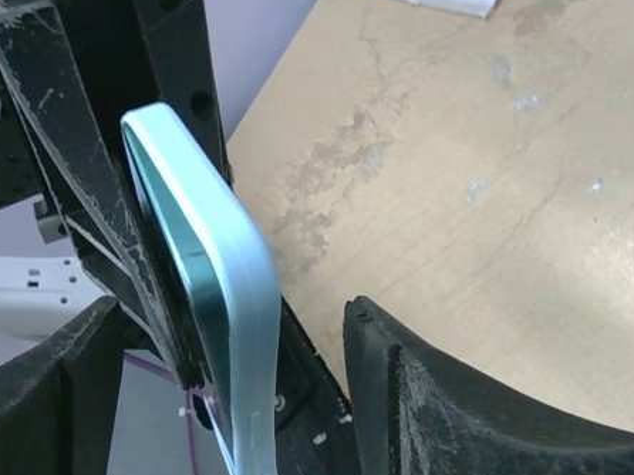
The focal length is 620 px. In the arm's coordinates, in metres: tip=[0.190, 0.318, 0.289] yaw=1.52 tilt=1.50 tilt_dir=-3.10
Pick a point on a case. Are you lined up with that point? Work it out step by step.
Case: at (230, 278)
Going straight down, the gripper lands at: (233, 307)
Offset right in the picture ≈ 0.022 m
Offset up in the picture ≈ -0.007 m (measured parallel to the ground, though from here the point appears above the landing spot)
Picture right, in the arm's axes = (cos(yaw), sin(yaw)) = (cos(1.52), sin(1.52)) = (0.051, 0.999)
Picture up, in the arm's axes = (-sin(yaw), cos(yaw)) = (-0.999, 0.051)
Move = offset right × picture right + offset up × picture up = 0.022 × (0.051, 0.999) + (-0.007) × (-0.999, 0.051) = (0.008, 0.022) m
New position = tip + move = (0.190, 0.318) + (0.008, 0.022) = (0.198, 0.340) m
Distance to move = √(0.008² + 0.022²) = 0.023 m
Lined up (within 0.02 m)? 0.023 ≥ 0.02, so no
